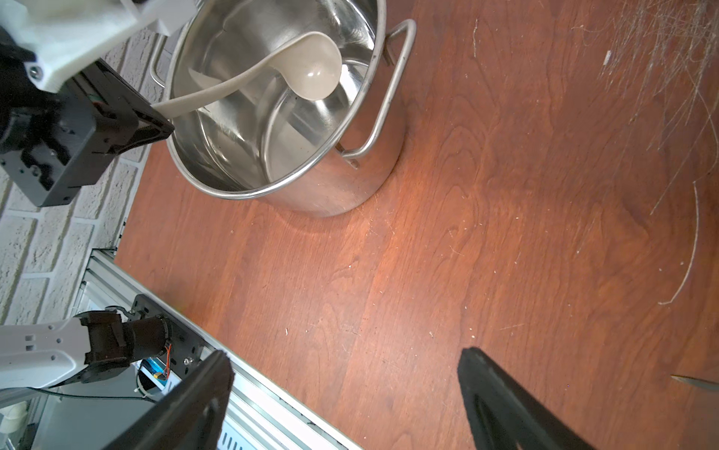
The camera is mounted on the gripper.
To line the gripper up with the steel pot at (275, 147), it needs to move 125 millimetres left.
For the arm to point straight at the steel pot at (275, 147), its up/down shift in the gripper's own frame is 1 millimetre up.
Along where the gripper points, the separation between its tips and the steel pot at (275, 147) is 369 millimetres.
